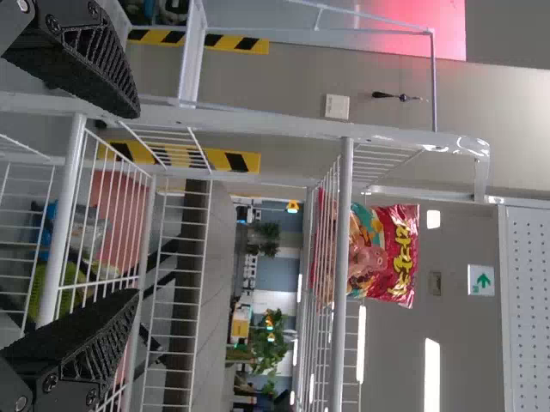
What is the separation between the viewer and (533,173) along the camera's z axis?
1648 mm

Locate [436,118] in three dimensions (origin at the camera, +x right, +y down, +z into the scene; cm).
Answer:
(82.3, -42.6, 169.8)

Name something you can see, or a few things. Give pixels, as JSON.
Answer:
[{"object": "red snack bag", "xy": [387, 254]}]

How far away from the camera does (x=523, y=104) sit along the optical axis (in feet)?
5.657

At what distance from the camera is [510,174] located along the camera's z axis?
1649 millimetres

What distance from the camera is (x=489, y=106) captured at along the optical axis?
172.0cm

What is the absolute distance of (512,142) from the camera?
1681mm

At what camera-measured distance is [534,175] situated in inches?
64.81

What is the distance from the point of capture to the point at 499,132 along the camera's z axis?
1692mm

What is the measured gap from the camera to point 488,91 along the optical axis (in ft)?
5.698
